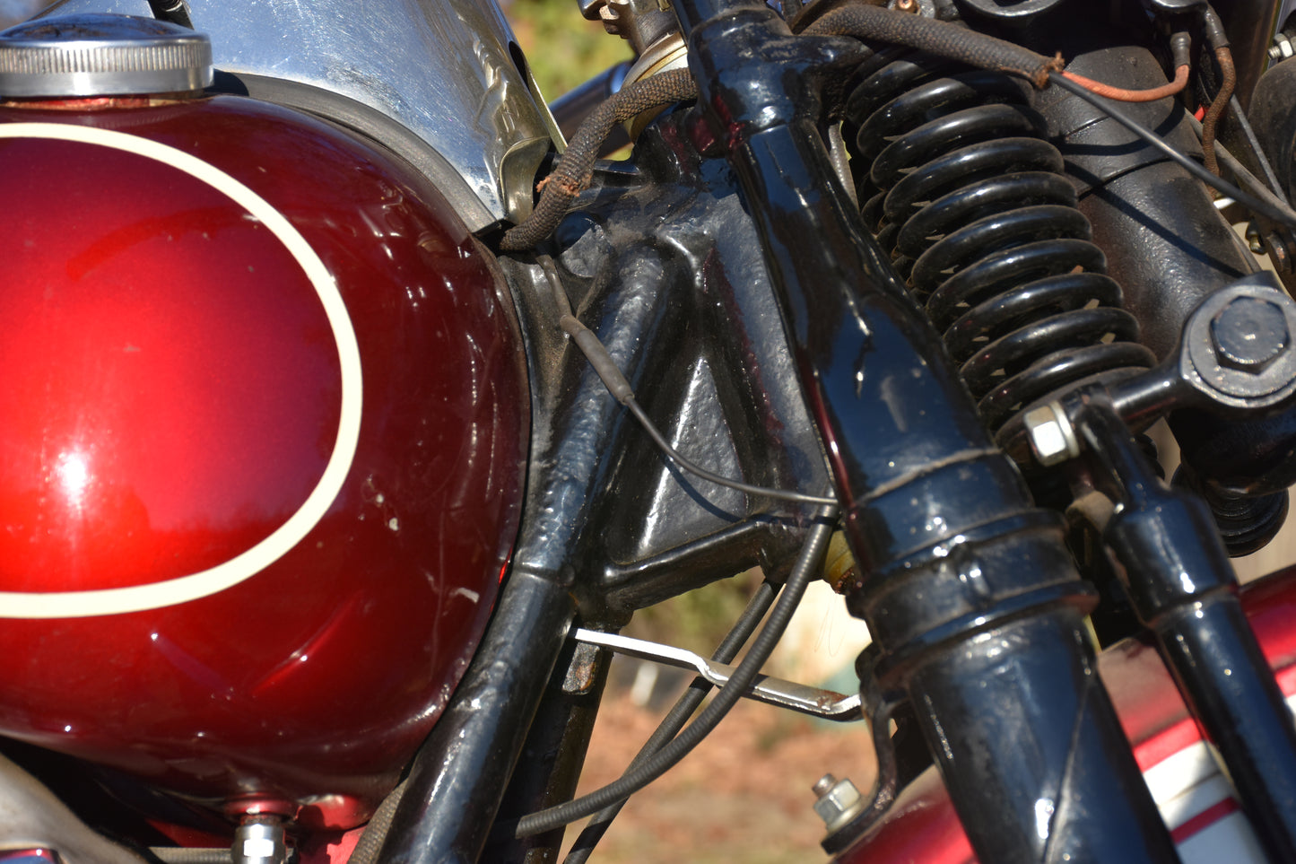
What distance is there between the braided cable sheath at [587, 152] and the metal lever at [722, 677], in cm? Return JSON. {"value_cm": 18.5}
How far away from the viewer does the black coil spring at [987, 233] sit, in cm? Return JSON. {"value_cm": 49.3}
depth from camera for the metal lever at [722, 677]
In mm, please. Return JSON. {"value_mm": 529}
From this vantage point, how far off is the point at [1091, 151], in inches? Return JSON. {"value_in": 21.3}
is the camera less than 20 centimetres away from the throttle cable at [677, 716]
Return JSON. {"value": false}
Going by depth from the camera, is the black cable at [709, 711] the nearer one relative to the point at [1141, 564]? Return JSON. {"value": false}
